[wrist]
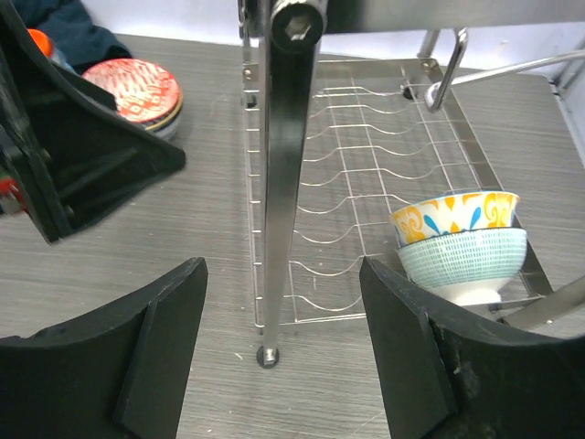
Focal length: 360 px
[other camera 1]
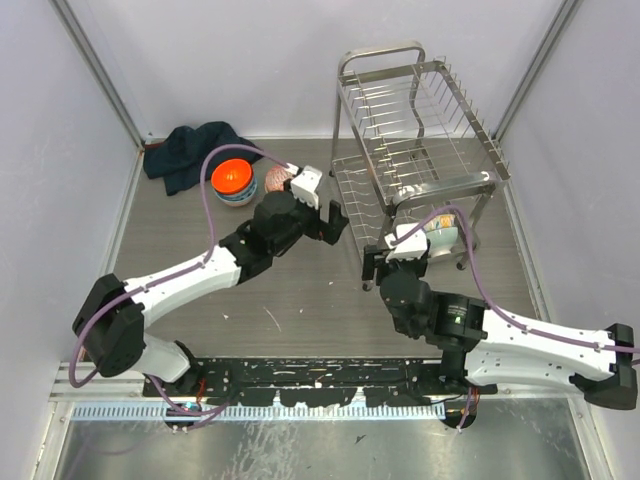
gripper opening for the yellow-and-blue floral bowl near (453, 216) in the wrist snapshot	3.3 centimeters
